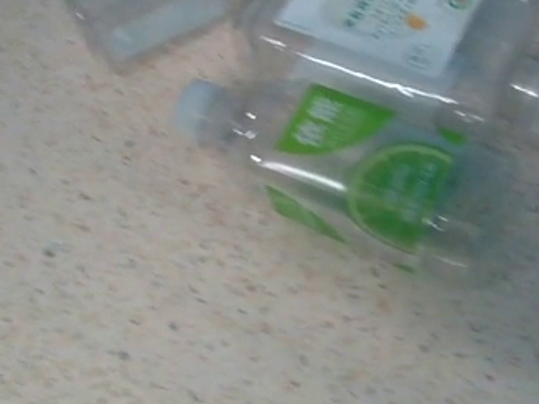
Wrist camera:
The arm nudges the lime label at 396,185 directly toward the green-edged label at 285,205. In which image direction does the lime label at 396,185 move, left or right?
1: right
2: left
Answer: 2
To nest the green-edged label at 285,205 onto the white label at 366,4, which horizontal direction must the green-edged label at 285,205 move as the camera sees it: left or right?
1: right
2: left
Answer: 1
If you sort the white cap at 195,114 and the lime label at 396,185 by negative x ascending, which is at index 0, the white cap at 195,114 or the lime label at 396,185?
1: the white cap
2: the lime label
Answer: 2
Does dragging the white label at 366,4 leftward take it away from the middle of the image?
1: yes
2: no
Answer: 2
